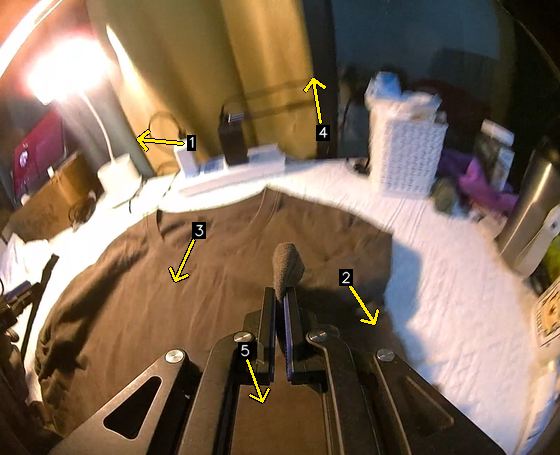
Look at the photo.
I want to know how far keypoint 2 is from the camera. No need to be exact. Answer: Around 164 millimetres
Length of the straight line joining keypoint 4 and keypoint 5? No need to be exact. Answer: Around 368 millimetres
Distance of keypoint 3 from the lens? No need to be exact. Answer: Around 221 millimetres
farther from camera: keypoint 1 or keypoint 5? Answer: Keypoint 1
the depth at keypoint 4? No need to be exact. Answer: Around 238 millimetres
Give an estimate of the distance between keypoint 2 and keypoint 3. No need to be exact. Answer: Around 209 millimetres
